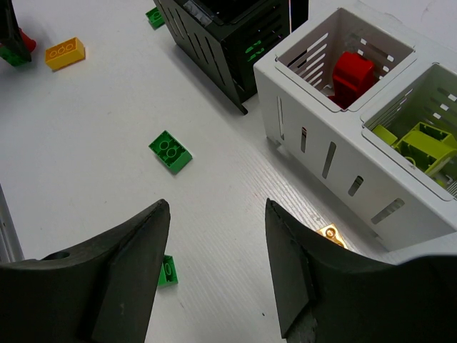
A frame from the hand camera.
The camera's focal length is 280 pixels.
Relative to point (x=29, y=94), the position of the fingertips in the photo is lower.
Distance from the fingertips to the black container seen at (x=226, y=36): 0.182 m.
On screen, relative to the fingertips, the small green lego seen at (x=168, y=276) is lower.
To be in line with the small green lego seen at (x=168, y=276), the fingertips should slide 0.061 m left.
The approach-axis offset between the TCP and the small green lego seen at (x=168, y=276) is 0.028 m.
